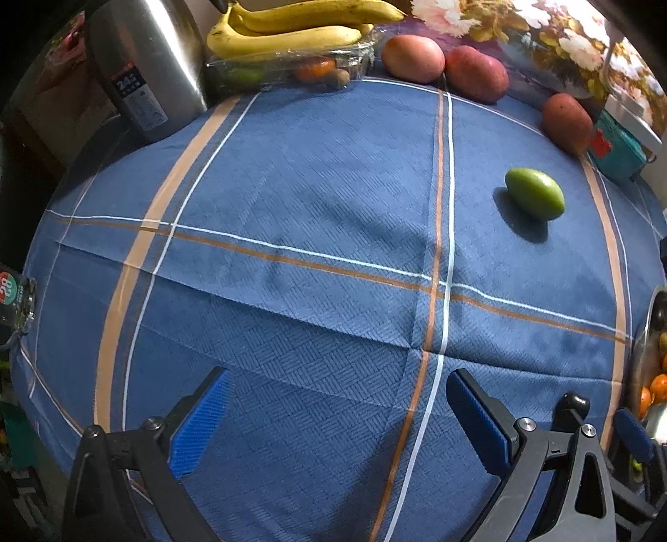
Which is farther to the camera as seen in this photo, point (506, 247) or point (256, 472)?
point (506, 247)

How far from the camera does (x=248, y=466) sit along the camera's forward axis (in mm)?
116

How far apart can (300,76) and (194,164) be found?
0.461ft

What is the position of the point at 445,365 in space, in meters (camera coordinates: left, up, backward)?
(-0.060, -0.040, -0.129)

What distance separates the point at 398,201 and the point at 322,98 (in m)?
0.145

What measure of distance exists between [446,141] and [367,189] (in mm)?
94

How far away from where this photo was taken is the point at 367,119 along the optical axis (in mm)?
183

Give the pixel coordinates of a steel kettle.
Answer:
(146, 62)

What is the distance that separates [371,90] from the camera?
0.197 m

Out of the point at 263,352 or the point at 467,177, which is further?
the point at 467,177

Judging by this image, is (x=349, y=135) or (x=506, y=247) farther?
(x=349, y=135)

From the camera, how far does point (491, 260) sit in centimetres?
14.5

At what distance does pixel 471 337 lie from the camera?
13.1cm

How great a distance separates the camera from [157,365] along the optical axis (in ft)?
0.440

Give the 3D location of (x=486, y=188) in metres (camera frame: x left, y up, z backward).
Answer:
(-0.114, 0.081, -0.161)

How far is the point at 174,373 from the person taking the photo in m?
0.133

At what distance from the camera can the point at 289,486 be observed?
11.3 centimetres

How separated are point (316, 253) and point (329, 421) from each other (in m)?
0.095
